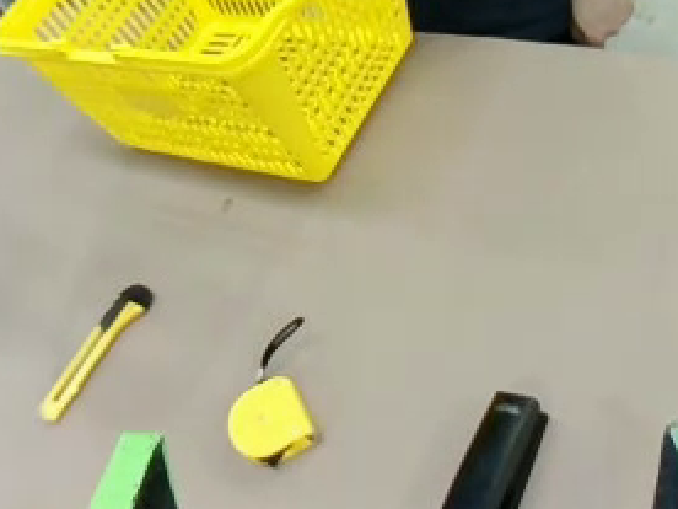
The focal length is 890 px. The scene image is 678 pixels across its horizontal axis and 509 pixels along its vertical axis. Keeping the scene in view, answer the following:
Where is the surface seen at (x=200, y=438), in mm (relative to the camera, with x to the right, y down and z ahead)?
(-109, 144, 680)

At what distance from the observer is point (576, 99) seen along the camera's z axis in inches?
28.59

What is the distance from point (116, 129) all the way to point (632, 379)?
0.552 meters

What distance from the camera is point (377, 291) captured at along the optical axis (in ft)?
2.283

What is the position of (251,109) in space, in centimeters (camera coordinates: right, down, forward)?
(-6.8, -11.1, 68.2)

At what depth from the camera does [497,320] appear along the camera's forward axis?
63.8 centimetres

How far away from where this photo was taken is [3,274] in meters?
0.892

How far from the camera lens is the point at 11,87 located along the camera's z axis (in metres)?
1.114

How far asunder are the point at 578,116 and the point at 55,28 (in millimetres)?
536

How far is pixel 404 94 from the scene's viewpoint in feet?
2.659

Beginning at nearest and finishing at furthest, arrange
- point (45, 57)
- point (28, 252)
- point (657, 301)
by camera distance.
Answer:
1. point (657, 301)
2. point (45, 57)
3. point (28, 252)

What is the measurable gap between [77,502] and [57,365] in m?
0.146

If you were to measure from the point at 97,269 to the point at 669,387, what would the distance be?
0.537 m

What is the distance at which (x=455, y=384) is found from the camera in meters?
0.621

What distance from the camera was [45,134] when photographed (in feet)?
3.326

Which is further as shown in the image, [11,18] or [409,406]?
[11,18]

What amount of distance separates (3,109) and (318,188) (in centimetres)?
53.2

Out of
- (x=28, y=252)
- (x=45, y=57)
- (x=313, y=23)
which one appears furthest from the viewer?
(x=28, y=252)

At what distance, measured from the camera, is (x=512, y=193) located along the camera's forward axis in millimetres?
697

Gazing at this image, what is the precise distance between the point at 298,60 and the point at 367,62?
0.107m

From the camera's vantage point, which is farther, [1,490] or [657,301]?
[1,490]

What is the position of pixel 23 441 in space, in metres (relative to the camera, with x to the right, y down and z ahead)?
(-0.280, 0.168, 0.747)

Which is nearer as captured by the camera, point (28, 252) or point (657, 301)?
point (657, 301)
